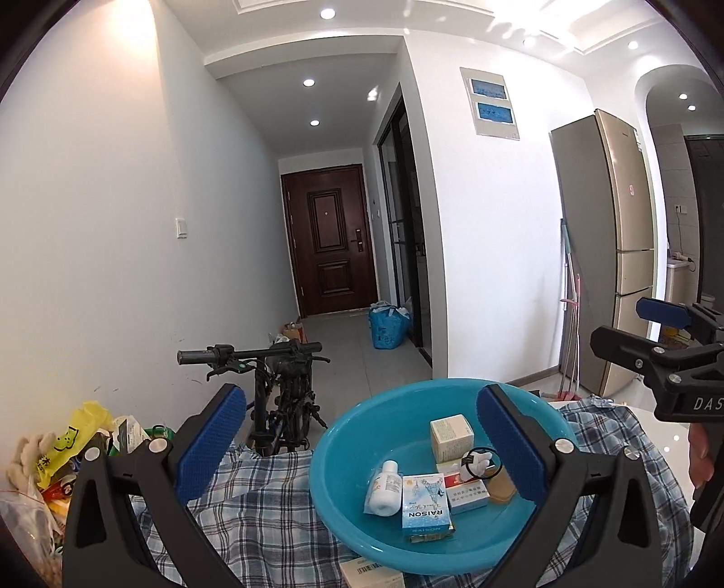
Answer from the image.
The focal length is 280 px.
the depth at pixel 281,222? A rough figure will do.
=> 3.5 meters
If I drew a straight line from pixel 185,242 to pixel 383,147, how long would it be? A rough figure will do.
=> 2.5 meters
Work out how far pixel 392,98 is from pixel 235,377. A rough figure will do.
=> 2.3 meters
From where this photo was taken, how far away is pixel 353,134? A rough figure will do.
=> 3.1 meters
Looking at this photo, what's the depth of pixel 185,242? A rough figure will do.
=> 1.1 meters
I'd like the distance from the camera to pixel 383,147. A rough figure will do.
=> 2.7 meters
